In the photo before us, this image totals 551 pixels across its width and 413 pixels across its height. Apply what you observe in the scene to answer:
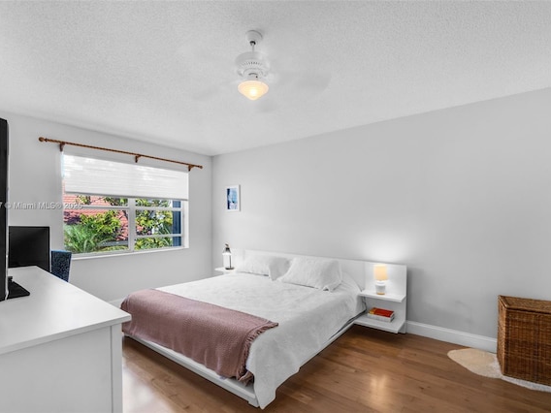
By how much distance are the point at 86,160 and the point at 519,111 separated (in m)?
4.82

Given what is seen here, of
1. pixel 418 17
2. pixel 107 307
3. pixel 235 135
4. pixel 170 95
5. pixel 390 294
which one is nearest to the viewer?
pixel 107 307

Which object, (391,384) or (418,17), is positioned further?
(391,384)

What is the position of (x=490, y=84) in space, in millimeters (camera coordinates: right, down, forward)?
(1875, -1064, 2647)

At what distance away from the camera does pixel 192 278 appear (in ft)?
16.5

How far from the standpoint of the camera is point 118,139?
406 cm

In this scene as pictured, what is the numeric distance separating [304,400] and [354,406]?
35 centimetres

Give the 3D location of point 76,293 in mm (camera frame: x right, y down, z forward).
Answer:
(-878, 382, 1289)

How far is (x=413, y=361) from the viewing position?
108 inches

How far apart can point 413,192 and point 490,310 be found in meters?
1.37

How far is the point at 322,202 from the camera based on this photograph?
161 inches

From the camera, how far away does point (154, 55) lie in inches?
82.4

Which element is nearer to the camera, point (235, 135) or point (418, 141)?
point (418, 141)

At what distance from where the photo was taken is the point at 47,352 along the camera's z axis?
2.85 feet

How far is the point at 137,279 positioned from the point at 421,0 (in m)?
4.39

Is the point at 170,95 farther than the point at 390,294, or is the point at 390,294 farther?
the point at 390,294

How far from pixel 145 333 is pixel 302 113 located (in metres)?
2.76

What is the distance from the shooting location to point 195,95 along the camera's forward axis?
9.08 feet

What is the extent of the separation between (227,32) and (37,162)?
2.90 meters

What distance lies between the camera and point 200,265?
515 cm

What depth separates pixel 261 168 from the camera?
4.74m

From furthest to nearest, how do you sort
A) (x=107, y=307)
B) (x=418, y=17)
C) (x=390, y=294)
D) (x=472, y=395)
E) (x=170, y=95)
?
(x=390, y=294) → (x=170, y=95) → (x=472, y=395) → (x=418, y=17) → (x=107, y=307)

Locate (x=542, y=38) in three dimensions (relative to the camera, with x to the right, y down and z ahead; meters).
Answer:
(1.73, -1.09, 1.97)
